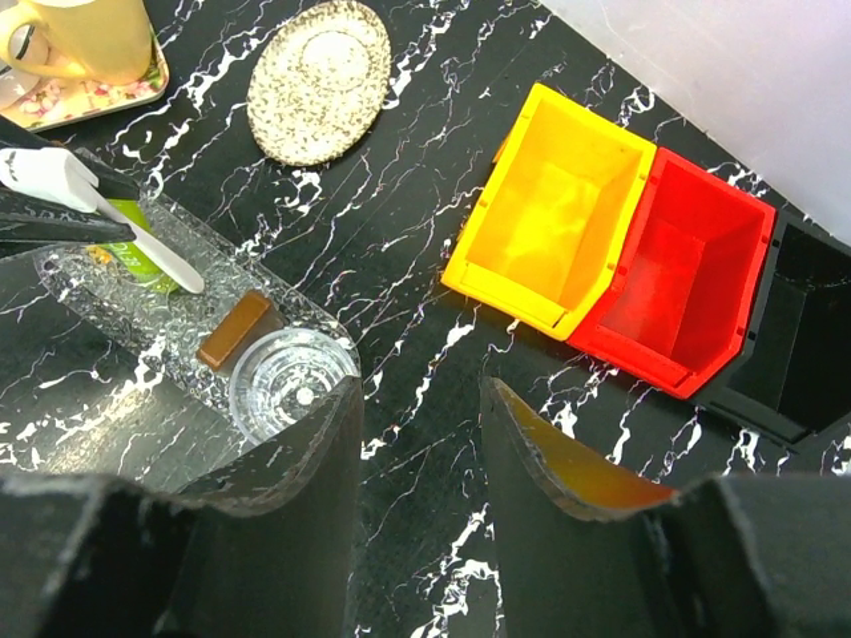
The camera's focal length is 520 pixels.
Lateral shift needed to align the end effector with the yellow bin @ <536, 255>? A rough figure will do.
About 10 cm right, I think.
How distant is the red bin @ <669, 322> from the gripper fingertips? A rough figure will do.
It's 42 cm.
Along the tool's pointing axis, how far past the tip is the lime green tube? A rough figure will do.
About 18 cm.
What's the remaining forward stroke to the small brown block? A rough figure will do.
About 15 cm, forward only.
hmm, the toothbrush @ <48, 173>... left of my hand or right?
Going by the photo, left.
